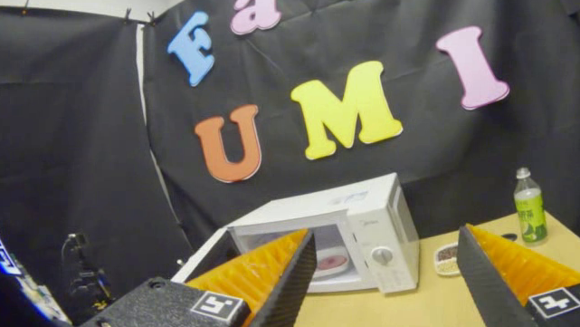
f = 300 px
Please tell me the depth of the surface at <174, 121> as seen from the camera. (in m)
1.196 metres
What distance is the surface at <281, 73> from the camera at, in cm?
101.3 centimetres
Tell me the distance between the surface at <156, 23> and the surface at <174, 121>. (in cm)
56.8 centimetres
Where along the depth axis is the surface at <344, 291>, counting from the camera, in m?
0.648 metres
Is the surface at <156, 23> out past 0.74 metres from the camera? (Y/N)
Y
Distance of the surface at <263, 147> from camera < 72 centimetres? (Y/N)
N
